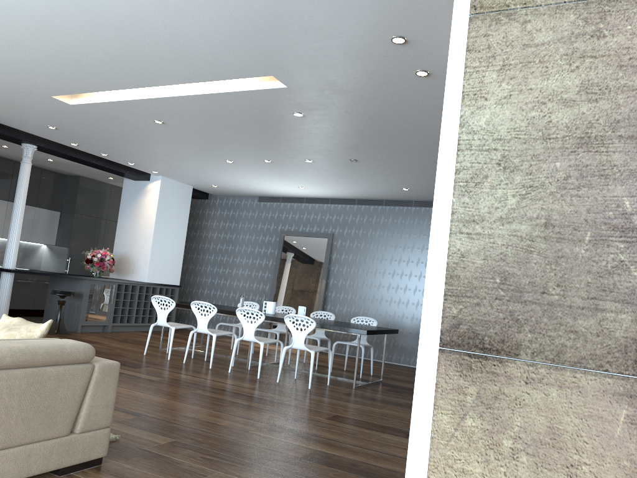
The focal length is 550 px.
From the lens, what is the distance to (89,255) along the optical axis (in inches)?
386

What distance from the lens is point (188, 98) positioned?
5856 mm

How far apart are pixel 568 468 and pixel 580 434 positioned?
3.6 inches

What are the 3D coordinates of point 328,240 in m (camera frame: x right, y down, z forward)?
(0.19, 0.03, 10.81)

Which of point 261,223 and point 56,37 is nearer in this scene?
point 56,37

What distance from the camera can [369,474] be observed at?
140 inches

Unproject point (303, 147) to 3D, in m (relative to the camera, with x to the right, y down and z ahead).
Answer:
(-0.19, -1.21, 7.33)

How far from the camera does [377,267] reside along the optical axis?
33.9ft

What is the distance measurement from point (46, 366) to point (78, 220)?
9.65 m

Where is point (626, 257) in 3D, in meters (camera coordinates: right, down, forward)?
(0.78, 0.05, 1.40)

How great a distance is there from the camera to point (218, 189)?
1146cm

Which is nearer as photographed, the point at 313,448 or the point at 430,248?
the point at 430,248

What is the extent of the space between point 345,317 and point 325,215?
2.06m

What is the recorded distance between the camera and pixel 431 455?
155cm

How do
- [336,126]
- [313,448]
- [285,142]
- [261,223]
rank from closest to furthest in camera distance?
[313,448] < [336,126] < [285,142] < [261,223]

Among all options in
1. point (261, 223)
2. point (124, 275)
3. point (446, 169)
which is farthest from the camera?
point (261, 223)

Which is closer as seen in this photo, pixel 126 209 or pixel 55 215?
pixel 126 209

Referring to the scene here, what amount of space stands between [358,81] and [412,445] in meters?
3.36

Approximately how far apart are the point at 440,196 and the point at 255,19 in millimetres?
2247

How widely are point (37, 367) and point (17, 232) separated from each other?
664 cm

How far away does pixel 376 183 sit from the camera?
9109 millimetres

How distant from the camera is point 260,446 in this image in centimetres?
389

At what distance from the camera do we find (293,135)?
6.79 m
